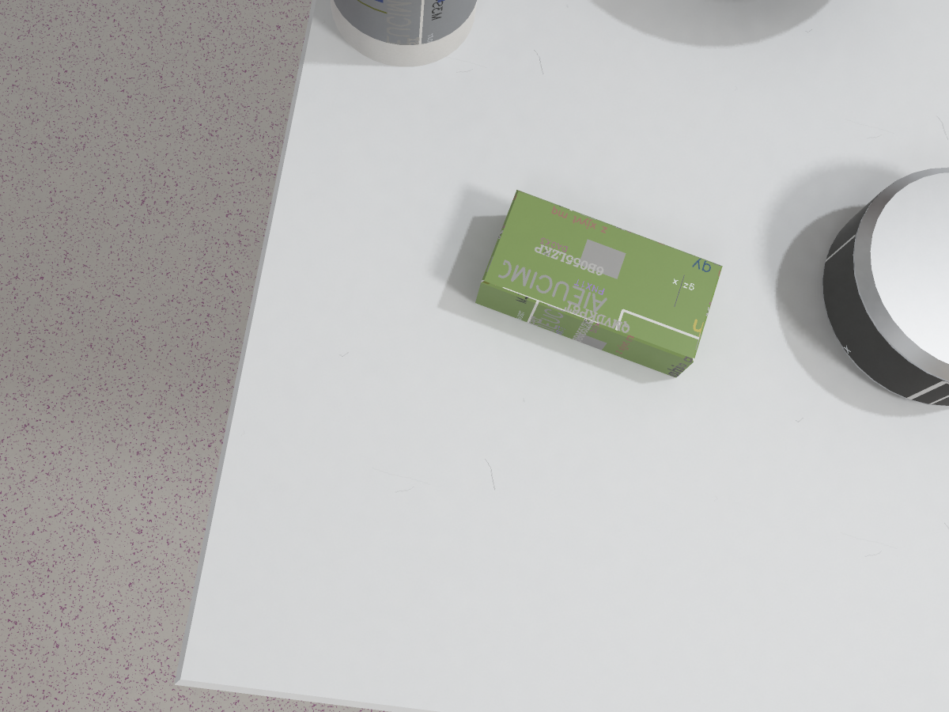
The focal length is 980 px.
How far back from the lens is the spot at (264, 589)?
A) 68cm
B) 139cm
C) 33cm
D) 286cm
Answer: C)
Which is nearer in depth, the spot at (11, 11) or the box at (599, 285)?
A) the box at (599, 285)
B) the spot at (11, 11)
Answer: A)
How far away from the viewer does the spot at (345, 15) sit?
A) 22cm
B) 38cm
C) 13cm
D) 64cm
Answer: B)
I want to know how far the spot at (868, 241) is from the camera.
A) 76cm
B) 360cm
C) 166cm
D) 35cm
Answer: D)
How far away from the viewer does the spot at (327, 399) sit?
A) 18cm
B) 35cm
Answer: B)
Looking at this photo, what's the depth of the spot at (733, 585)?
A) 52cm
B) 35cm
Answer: B)
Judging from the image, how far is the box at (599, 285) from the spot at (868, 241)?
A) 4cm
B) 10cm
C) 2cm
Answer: B)
